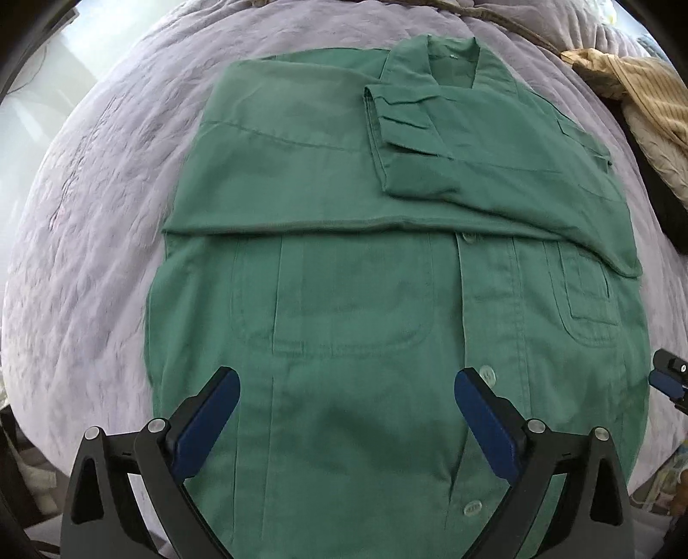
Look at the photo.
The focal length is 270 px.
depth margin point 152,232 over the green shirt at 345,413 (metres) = 0.023
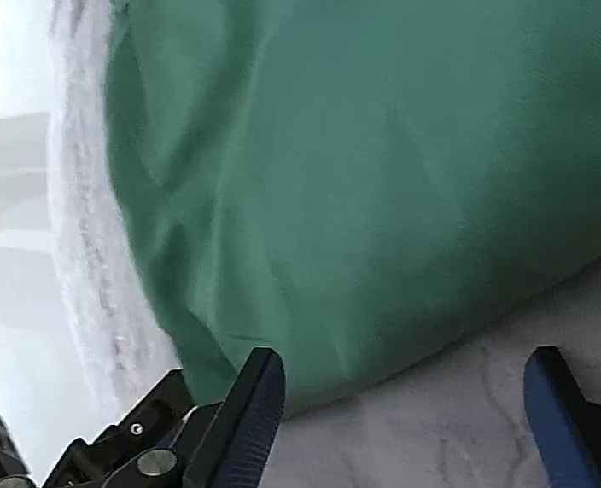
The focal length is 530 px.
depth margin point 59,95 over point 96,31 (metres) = 0.207
